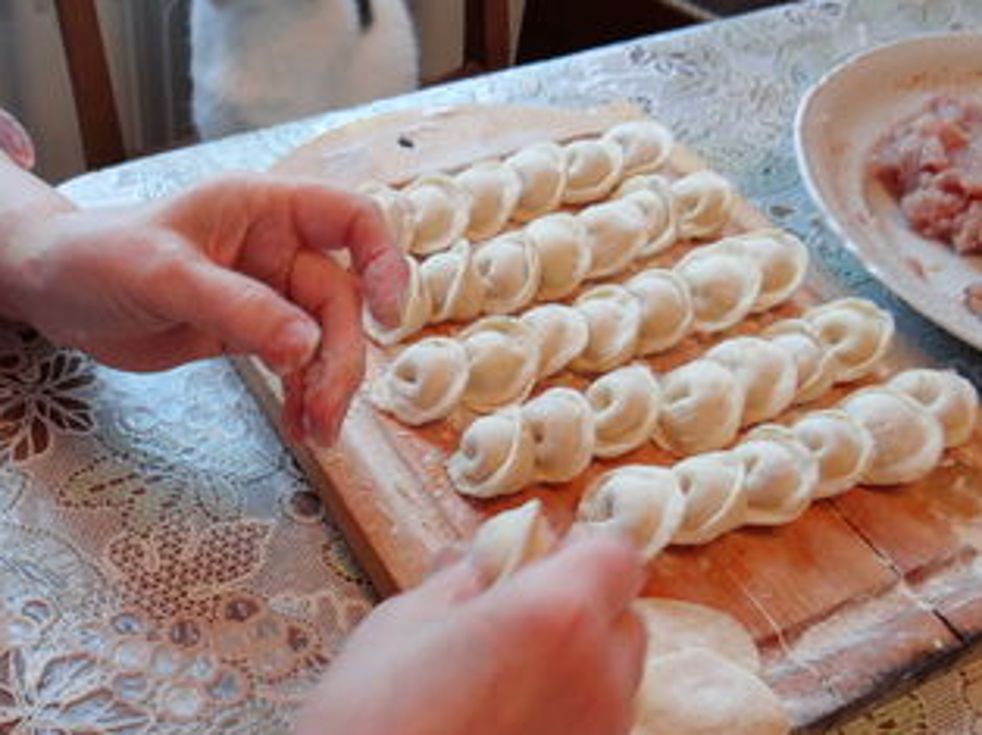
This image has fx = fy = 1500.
Is the width of the row of dumpling at (670, 401) above 2.1 centimeters? yep
Give the depth of the dumpling at (636, 508) relative to the camera. (Unit: cm) From the lens, the dumpling at (636, 508) is about 58.6 centimeters away.
the depth at the row of dumpling at (670, 401), in cm? From the lens, the row of dumpling at (670, 401) is about 64.6 centimeters away.
